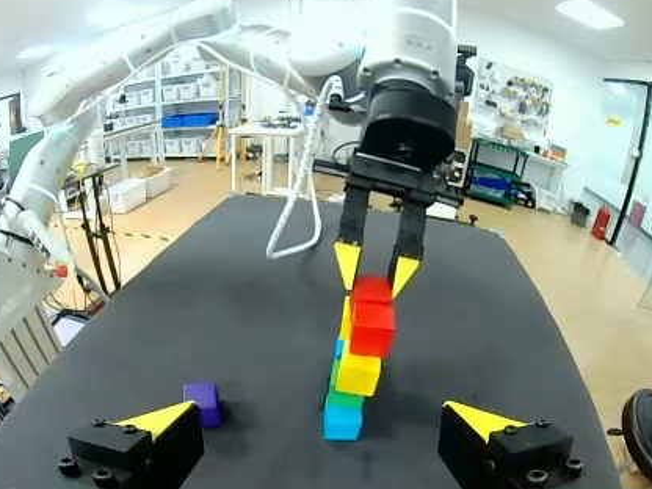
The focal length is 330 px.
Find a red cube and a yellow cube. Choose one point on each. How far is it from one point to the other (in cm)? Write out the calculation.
Red cube: at (373, 325), depth ~ 23.7 cm
Yellow cube: at (359, 372), depth ~ 24.3 cm
Gap in the image plane ~ 3.8 cm
Depth gap = 24.3 - 23.7 = 0.6 cm
Distance = sqrt(gap in the image plane**2 + depth gap**2) = sqrt(3.8**2 + 0.6**2) = 3.8 cm
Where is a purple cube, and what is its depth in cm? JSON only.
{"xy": [195, 392], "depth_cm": 27.1}
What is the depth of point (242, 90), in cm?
375.1
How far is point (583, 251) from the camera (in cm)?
283.2
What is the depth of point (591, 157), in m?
3.553
